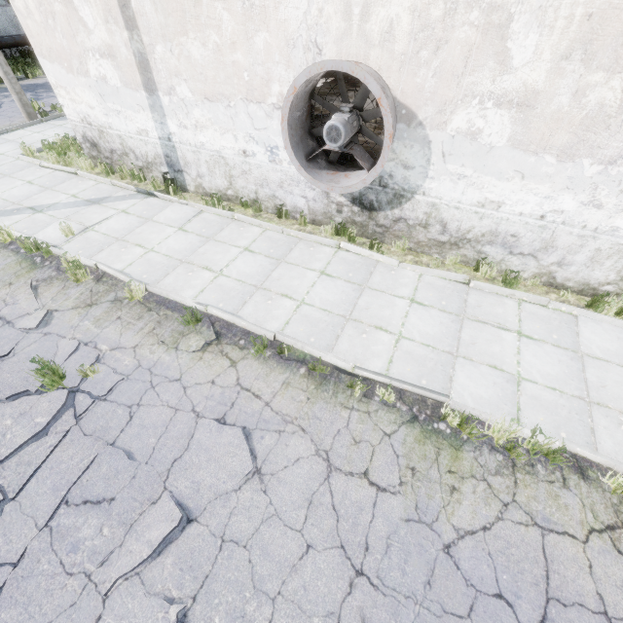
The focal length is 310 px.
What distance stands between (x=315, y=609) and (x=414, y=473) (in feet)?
6.07

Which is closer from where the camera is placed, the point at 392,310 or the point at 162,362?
the point at 162,362

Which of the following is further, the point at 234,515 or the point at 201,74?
the point at 201,74

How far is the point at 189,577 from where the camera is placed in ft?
11.1

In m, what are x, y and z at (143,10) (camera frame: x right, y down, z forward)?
(-3.48, -6.25, 6.46)

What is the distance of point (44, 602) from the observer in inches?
127

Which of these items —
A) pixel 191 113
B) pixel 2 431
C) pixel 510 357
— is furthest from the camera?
pixel 191 113

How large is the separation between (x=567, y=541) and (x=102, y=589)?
5.21m

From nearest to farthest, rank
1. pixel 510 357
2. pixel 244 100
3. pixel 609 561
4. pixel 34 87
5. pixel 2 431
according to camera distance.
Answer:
pixel 609 561, pixel 2 431, pixel 510 357, pixel 244 100, pixel 34 87

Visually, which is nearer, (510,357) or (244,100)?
(510,357)

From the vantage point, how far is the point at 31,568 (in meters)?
3.37

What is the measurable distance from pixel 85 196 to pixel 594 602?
12984mm

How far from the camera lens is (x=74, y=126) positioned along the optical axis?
31.6ft

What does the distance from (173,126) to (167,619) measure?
31.3 ft

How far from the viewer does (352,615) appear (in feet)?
10.5

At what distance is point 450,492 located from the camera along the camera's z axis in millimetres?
3980

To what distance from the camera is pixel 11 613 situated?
3.14 meters

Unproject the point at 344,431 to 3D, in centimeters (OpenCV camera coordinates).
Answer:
(47, 173, 448)

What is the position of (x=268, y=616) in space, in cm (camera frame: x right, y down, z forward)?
(-44, 312, 319)

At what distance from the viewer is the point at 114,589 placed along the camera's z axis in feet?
10.9

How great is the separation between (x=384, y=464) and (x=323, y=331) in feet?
8.00

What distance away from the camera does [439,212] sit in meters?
6.62

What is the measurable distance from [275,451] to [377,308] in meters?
3.28
